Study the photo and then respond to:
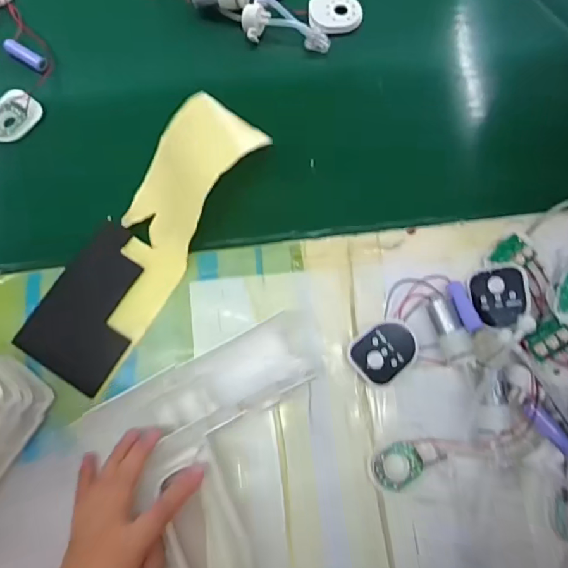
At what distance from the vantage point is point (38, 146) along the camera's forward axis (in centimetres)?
68.6

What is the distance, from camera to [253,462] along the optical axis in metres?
0.422

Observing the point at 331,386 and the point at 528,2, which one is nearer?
the point at 331,386

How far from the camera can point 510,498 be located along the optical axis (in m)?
0.396

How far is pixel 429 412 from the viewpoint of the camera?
44.0 centimetres

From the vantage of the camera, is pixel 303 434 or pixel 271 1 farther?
pixel 271 1

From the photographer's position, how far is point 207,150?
483mm

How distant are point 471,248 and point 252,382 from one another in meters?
0.231

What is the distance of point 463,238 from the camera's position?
46.0 centimetres

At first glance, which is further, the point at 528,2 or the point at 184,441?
the point at 528,2

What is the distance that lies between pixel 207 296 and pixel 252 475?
15.9 cm

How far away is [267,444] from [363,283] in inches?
6.55

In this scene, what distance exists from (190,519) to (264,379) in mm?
131

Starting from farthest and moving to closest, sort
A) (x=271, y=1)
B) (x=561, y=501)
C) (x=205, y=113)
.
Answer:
(x=271, y=1)
(x=205, y=113)
(x=561, y=501)

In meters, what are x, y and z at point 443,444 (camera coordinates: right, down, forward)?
(0.133, 0.134, 0.417)

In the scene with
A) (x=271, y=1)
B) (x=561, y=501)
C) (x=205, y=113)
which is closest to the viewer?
(x=561, y=501)

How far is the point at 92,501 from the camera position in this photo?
38.8 centimetres

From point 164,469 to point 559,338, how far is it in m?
0.337

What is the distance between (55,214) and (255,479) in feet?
1.671

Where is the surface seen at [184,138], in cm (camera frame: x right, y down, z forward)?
(-9.7, -14.2, 48.9)

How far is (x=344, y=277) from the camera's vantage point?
458 mm

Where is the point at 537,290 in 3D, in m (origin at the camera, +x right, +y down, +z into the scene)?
(0.222, 0.005, 0.436)

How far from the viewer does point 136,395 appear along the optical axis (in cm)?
41.6
